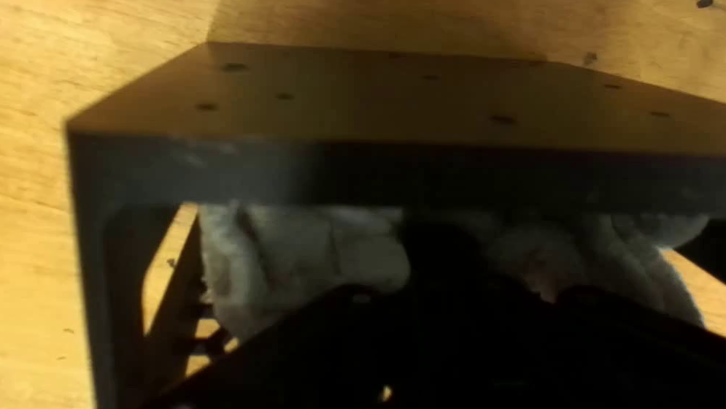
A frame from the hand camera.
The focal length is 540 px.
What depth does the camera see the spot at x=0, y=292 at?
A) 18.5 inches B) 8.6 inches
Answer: B
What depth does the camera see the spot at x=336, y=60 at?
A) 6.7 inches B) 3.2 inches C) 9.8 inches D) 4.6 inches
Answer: A
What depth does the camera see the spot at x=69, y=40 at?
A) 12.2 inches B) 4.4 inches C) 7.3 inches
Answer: C
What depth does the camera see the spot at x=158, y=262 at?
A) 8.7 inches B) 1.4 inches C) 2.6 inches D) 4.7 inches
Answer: A
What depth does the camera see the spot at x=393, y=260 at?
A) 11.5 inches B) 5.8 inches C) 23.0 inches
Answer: B
